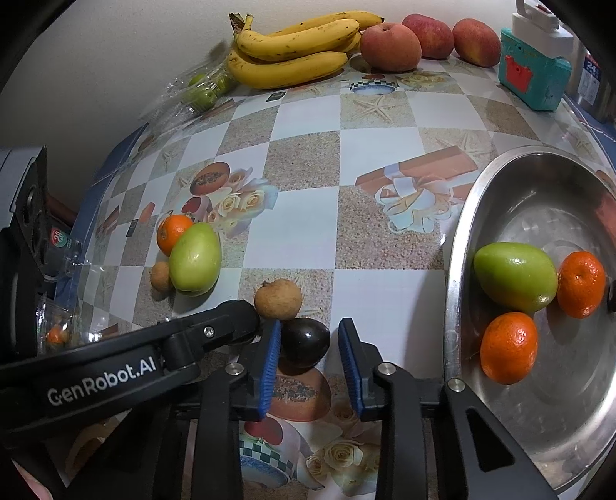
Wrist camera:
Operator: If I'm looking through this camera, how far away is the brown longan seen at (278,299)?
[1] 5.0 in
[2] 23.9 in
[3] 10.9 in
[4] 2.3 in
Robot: 1
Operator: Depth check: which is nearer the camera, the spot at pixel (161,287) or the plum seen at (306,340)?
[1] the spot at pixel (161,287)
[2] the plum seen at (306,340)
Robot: 2
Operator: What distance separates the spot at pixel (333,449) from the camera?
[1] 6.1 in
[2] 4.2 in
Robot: 2
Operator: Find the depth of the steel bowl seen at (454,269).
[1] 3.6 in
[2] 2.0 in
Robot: 1
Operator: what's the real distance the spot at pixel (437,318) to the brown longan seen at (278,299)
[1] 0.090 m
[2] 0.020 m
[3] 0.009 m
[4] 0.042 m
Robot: 1
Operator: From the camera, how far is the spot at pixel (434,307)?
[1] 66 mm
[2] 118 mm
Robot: 2
